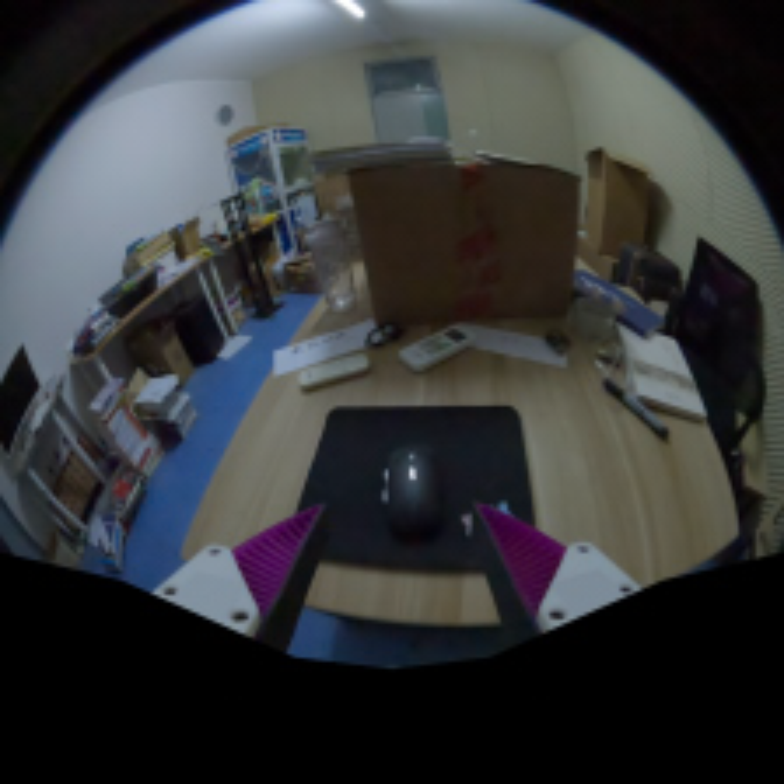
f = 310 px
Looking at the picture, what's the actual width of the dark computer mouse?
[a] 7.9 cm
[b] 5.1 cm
b
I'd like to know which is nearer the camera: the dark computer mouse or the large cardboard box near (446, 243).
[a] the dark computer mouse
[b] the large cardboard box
a
